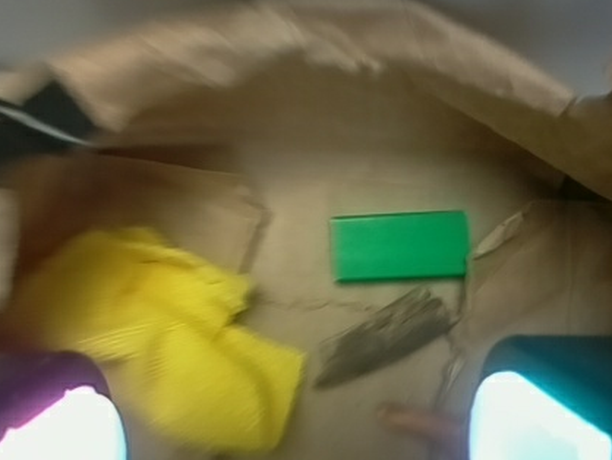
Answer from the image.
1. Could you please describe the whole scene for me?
The camera looks down at a creased brown surface with raised, crumpled edges, holding a green rectangular block, a crumpled yellow item that looks like cloth, and a rough grey-brown piece. Two dark gripper tips with bright glowing patches, one pinkish and one cyan, show at the bottom corners.
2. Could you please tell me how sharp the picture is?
Rather blurry, especially towards the edges
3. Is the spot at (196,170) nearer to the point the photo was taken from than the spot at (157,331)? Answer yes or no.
No
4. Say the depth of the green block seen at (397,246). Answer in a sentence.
The z-distance from the camera to the green block seen at (397,246) is 0.222m.
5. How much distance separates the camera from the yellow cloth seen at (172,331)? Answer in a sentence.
The distance between the lens and the yellow cloth seen at (172,331) is 0.189m.
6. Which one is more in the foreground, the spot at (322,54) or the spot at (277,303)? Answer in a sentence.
In the comparison between the spot at (322,54) and the spot at (277,303), the closer to the camera is the spot at (322,54).
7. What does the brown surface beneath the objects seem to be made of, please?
Brown paper or cardboard
